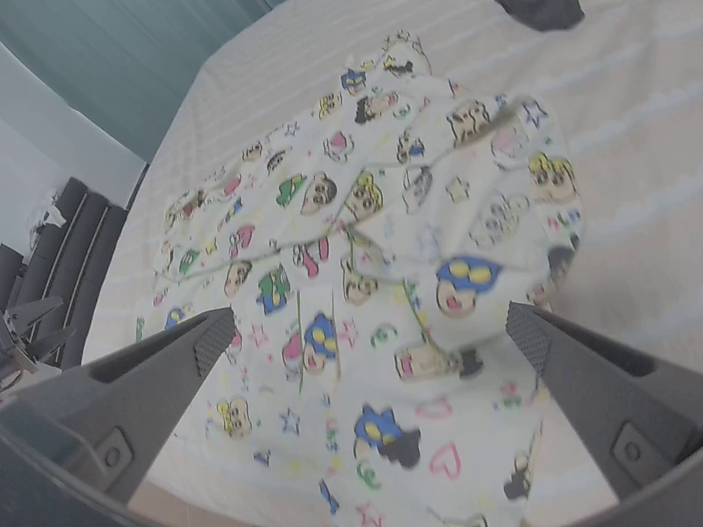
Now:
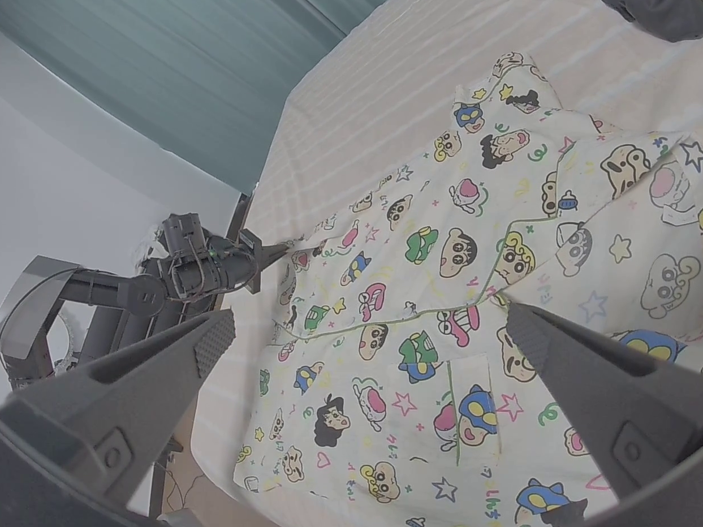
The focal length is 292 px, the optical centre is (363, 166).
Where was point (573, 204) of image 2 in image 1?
[420, 150]
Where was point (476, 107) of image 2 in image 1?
[361, 74]
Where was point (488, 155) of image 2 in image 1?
[361, 113]
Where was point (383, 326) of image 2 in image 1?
[247, 263]
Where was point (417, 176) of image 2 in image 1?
[300, 131]
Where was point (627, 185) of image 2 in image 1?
[467, 134]
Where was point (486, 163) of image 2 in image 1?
[358, 119]
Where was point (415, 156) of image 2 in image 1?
[303, 115]
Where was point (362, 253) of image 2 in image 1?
[240, 199]
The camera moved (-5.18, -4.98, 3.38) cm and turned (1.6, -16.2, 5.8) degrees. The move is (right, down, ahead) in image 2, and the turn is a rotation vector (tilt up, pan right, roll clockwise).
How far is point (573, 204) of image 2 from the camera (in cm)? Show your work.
Match in image 1: (420, 150)
Lens distortion: too large to triangulate
Estimated depth ≈ 21.9 cm
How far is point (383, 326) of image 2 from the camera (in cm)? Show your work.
Match in image 1: (247, 263)
Lens distortion: too large to triangulate
Estimated depth ≈ 30.7 cm
